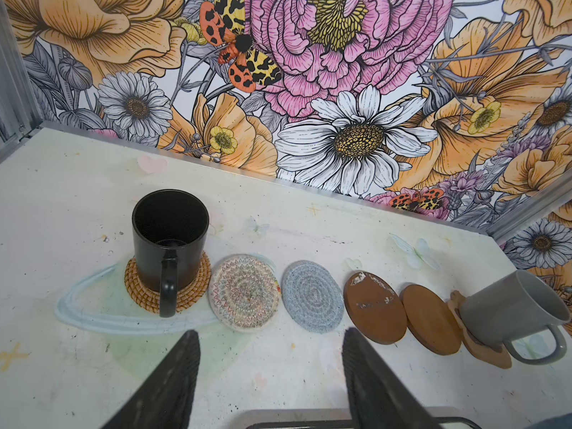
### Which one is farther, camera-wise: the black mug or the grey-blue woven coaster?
grey-blue woven coaster

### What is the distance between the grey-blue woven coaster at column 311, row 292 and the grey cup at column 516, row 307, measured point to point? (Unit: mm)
315

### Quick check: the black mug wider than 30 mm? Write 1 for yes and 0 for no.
1

